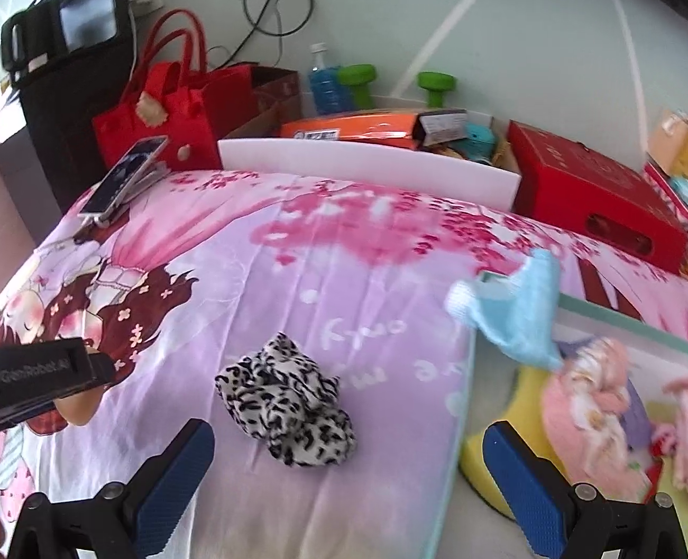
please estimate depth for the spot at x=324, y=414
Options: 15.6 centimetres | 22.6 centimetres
15.6 centimetres
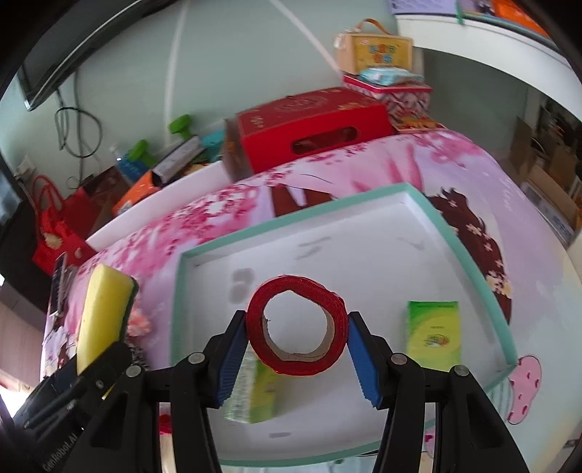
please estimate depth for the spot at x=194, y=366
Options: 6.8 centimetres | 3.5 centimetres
6.8 centimetres
